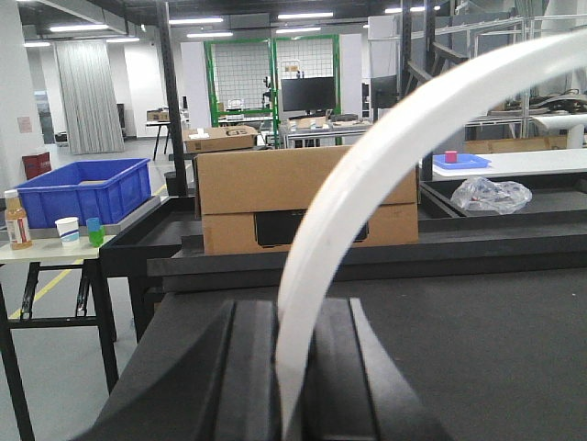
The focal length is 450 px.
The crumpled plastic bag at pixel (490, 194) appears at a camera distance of 1.70 metres.
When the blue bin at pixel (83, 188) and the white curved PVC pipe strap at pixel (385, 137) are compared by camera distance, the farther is the blue bin.
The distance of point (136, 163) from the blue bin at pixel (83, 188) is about 0.38 metres.
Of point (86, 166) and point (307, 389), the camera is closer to point (307, 389).
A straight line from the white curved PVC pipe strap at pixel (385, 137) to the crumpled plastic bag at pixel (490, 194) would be 1.79 metres long.
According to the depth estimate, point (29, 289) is 1.48 metres from the camera.
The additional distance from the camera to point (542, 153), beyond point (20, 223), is 1.11 metres.
